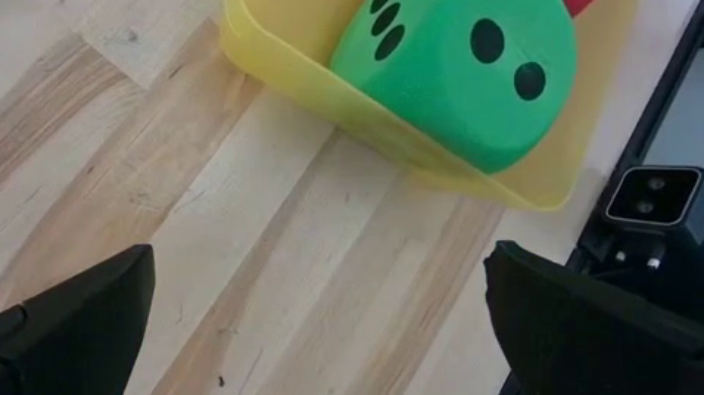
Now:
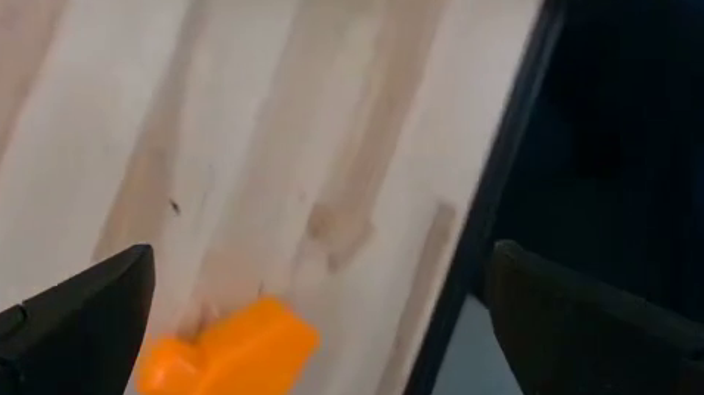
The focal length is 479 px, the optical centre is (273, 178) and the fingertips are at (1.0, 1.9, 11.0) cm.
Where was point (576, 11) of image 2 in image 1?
[599, 270]
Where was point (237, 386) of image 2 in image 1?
out of view
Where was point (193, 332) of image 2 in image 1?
out of view
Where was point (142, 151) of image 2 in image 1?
[205, 328]
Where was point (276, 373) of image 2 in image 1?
out of view
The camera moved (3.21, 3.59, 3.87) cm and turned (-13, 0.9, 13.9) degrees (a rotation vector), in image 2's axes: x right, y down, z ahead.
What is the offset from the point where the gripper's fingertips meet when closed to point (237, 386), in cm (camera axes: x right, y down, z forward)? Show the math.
Match in image 1: out of view, so can't triangulate
Depth by eye ≈ 20.2 cm
Right of the camera = (x − centre x) × depth ÷ focal length = (237 − 273) × 20.2 ÷ 479 = -1.5 cm
Down from the camera = (y − centre y) × depth ÷ focal length = (386 − 178) × 20.2 ÷ 479 = 8.8 cm
From the fingertips = (right, down, depth) − fingertips = (-1.5, 8.8, 20.2) − (1.0, 1.9, 11.0) = (-2.5, 6.9, 9.2) cm
If I closed now, would that point be between the fingertips? no
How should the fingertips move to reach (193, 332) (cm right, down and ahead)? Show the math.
Match in image 1: out of view, so can't triangulate
Depth by eye ≈ 22.5 cm
Right of the camera = (x − centre x) × depth ÷ focal length = (193 − 273) × 22.5 ÷ 479 = -3.8 cm
Down from the camera = (y − centre y) × depth ÷ focal length = (332 − 178) × 22.5 ÷ 479 = 7.2 cm
From the fingertips = (right, down, depth) − fingertips = (-3.8, 7.2, 22.5) − (1.0, 1.9, 11.0) = (-4.8, 5.3, 11.5) cm
If I closed now, would that point be between the fingertips? no
